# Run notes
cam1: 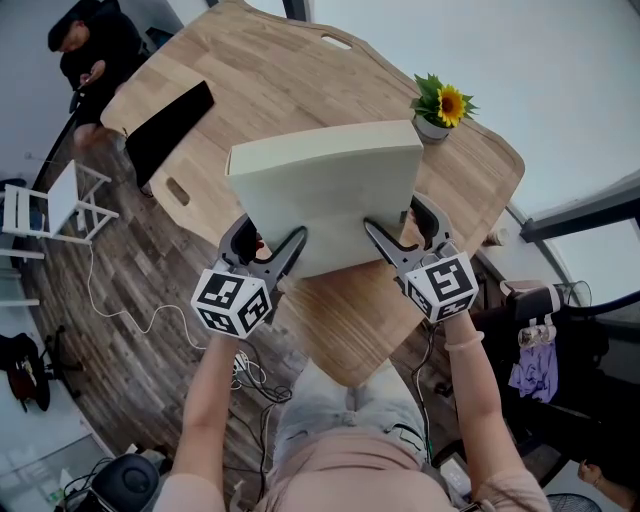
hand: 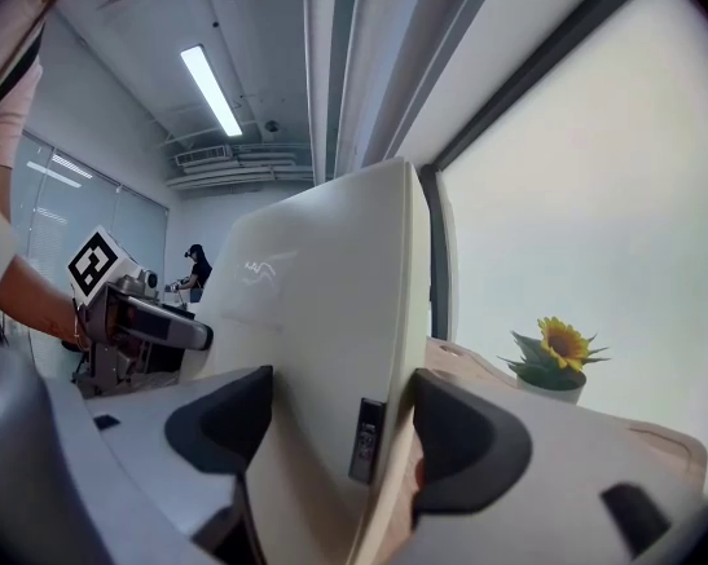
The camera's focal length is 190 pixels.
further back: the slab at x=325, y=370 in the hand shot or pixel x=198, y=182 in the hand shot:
pixel x=198, y=182 in the hand shot
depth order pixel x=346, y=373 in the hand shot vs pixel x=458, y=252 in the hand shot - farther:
pixel x=458, y=252 in the hand shot
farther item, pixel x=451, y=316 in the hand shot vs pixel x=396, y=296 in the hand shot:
pixel x=451, y=316 in the hand shot
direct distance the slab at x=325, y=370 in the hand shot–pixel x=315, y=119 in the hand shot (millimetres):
1413
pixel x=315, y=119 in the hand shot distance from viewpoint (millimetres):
987
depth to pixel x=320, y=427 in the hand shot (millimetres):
78
